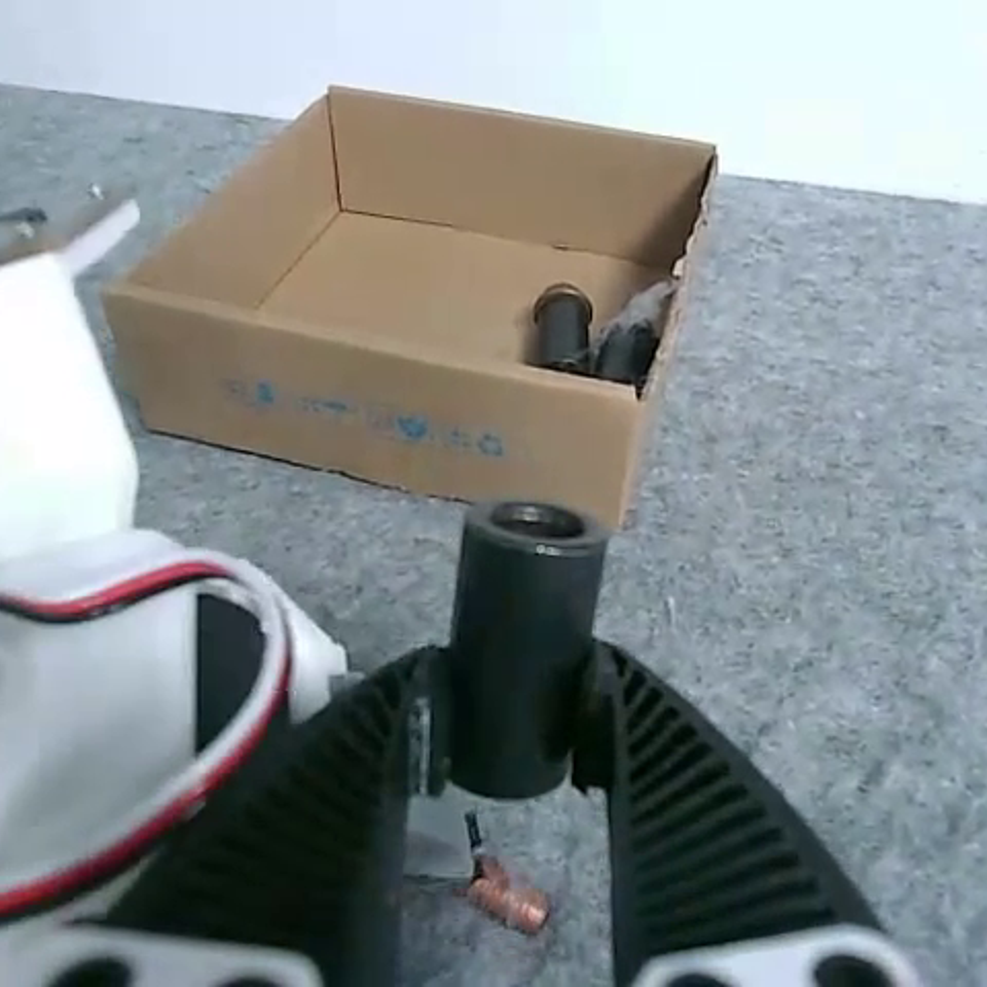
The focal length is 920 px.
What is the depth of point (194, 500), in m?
0.268
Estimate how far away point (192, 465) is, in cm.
27.8
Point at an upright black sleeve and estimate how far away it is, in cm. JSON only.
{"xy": [517, 628], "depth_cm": 12.1}
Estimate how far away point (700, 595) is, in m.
0.249
